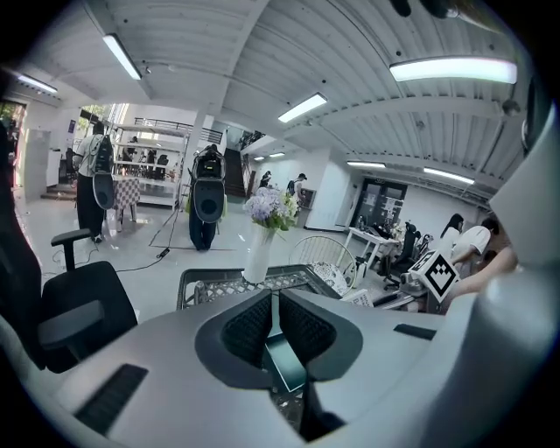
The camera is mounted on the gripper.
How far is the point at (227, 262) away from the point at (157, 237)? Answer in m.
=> 1.19 meters
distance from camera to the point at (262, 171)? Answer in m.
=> 6.13 meters
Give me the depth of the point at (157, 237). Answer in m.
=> 1.56 meters
